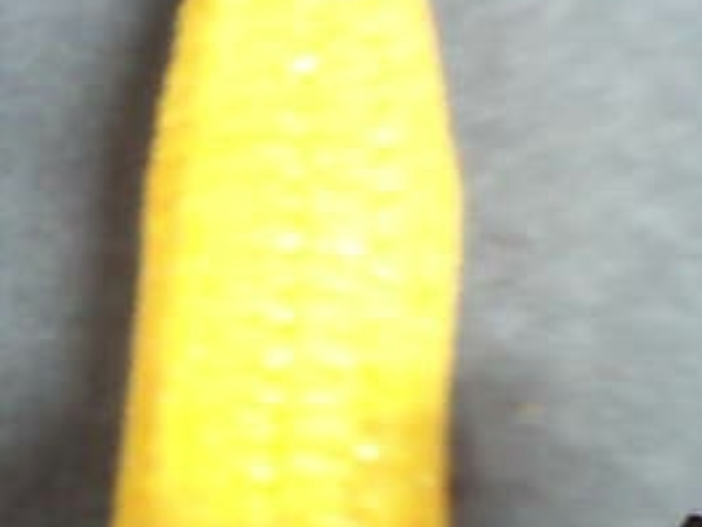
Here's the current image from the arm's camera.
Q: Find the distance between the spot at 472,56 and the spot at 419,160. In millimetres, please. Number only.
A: 36
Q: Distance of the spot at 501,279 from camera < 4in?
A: No
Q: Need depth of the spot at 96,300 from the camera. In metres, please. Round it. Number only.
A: 0.17
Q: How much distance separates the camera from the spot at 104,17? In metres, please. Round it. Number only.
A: 0.17
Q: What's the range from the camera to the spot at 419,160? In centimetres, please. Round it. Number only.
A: 15
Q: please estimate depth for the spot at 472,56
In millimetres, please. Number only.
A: 177
